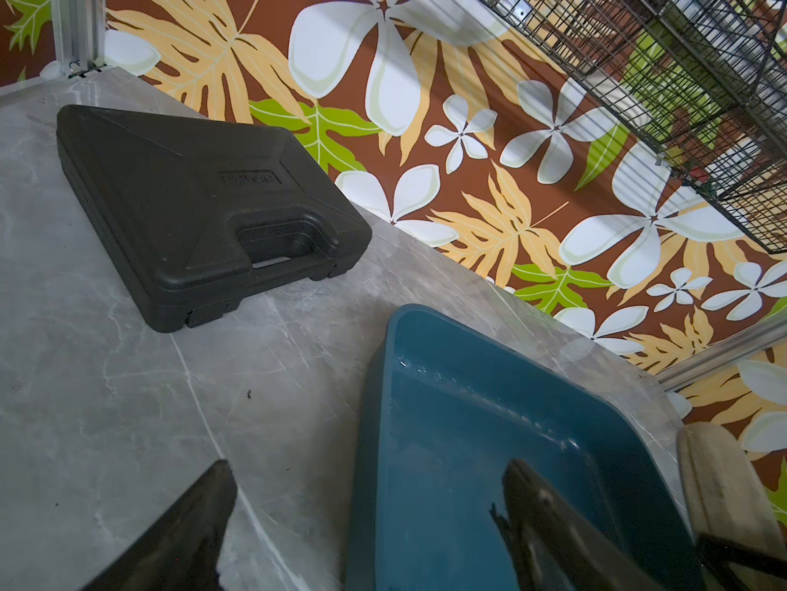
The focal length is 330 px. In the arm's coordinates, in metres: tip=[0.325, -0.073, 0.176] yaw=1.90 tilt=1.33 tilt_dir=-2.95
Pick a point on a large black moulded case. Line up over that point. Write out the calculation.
Large black moulded case: pixel (208, 200)
Where the gripper would land: (226, 579)
Error right in the picture ≈ -0.099 m
Error up in the picture ≈ 0.212 m
Picture right, in the arm's axes = (cos(yaw), sin(yaw)) = (cos(1.90), sin(1.90)) = (-0.323, 0.946)
Picture up, in the arm's axes = (-sin(yaw), cos(yaw)) = (-0.946, -0.323)
Move = error right × picture right + error up × picture up = -0.099 × (-0.323, 0.946) + 0.212 × (-0.946, -0.323) = (-0.169, -0.162) m
Goal = tip + move = (0.325, -0.073) + (-0.169, -0.162) = (0.156, -0.235) m
Distance to move = √((-0.169)² + (-0.162)²) = 0.234 m
Lined up before moving (within 0.02 m)? 0.234 ≥ 0.02, so no
